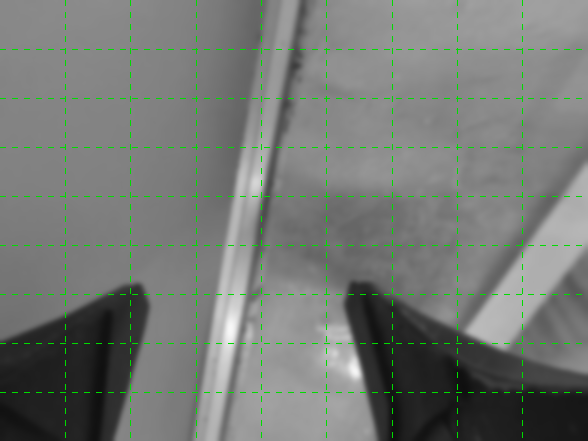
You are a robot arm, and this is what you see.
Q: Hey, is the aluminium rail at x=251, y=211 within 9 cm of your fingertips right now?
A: Yes
